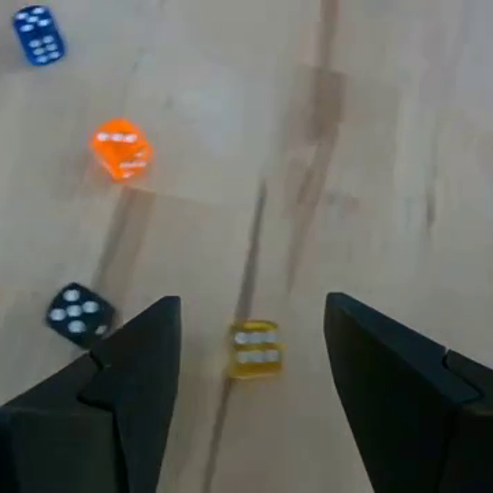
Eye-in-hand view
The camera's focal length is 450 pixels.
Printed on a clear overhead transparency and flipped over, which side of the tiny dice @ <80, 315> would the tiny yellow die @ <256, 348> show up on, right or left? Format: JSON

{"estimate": "left"}

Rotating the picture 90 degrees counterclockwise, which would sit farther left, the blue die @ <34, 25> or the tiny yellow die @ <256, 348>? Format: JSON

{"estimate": "the blue die"}

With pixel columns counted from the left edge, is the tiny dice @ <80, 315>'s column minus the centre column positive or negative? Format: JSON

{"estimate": "negative"}

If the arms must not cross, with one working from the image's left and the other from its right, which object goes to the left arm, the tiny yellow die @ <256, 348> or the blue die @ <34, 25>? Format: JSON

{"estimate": "the blue die"}

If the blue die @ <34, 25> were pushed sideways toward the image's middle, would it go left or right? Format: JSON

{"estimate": "right"}

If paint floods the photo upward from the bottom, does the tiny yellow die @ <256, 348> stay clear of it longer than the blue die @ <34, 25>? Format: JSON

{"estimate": "no"}

